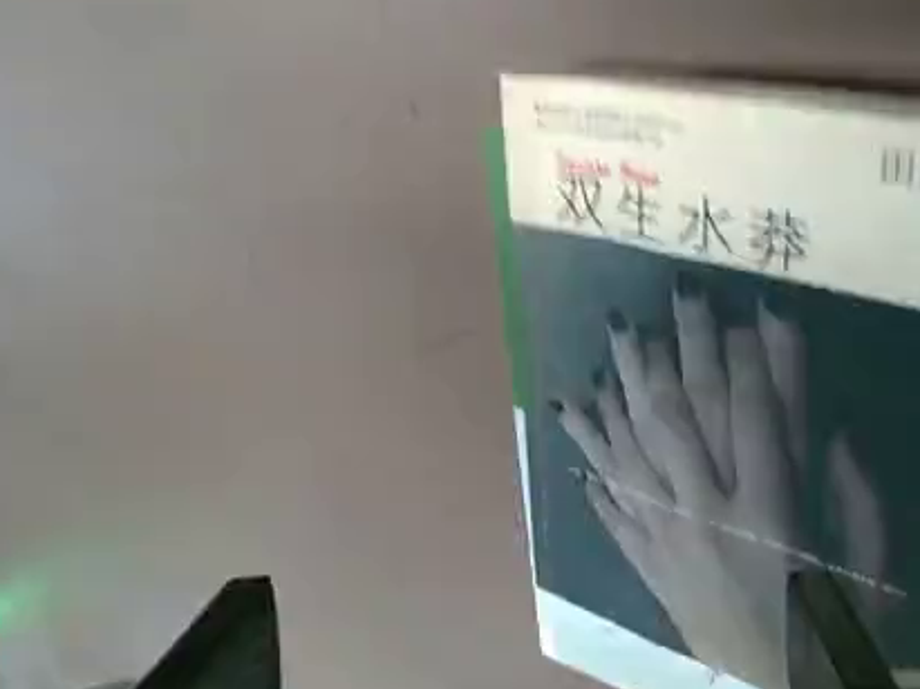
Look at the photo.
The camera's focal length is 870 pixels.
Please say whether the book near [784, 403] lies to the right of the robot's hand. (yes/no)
Yes.
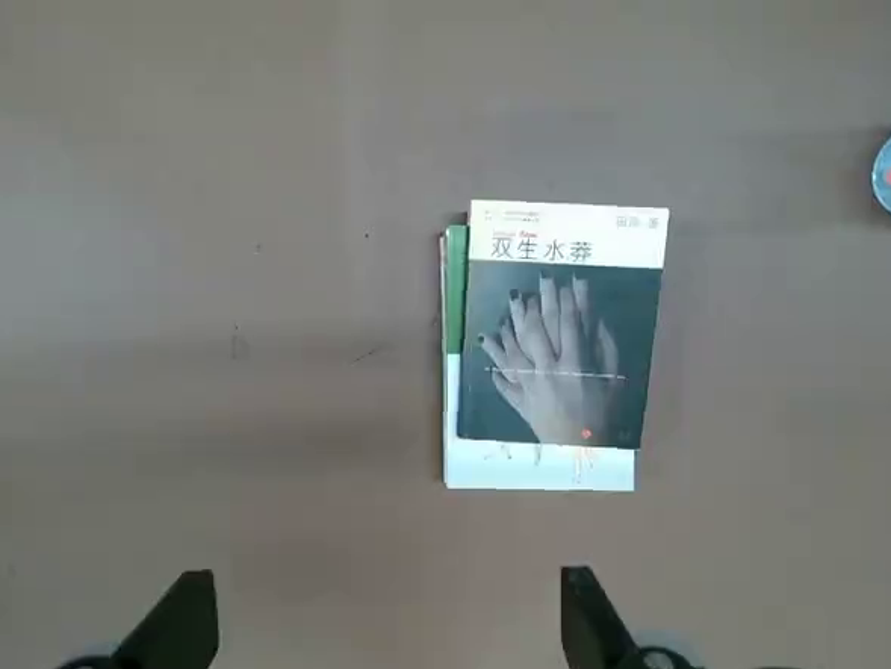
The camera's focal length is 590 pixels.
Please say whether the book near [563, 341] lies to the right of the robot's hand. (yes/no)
Yes.
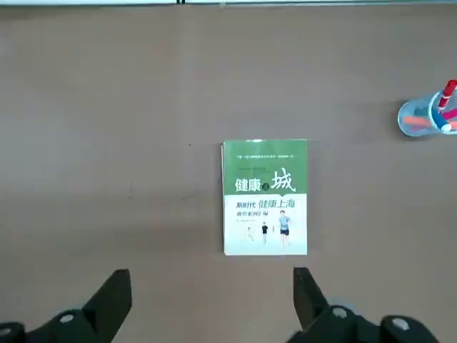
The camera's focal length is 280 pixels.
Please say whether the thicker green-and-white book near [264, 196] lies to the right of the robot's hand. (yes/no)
Yes.
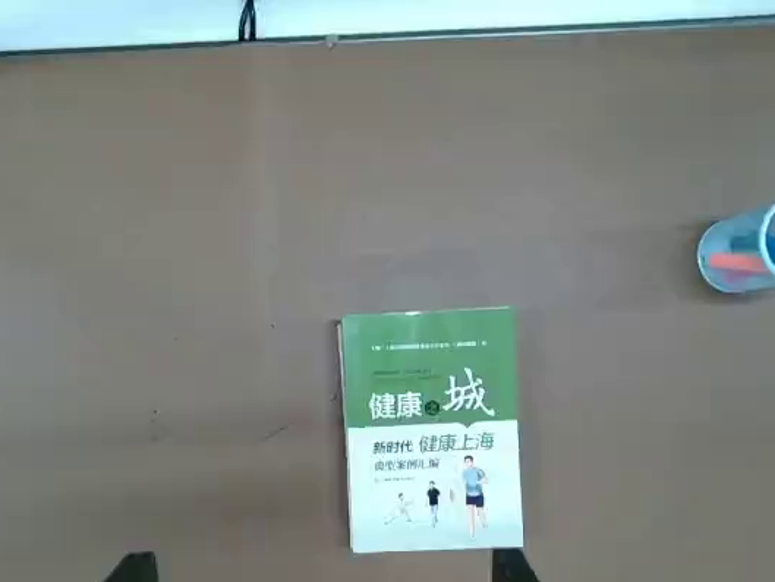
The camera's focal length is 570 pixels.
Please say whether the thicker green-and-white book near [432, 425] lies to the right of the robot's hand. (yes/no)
Yes.
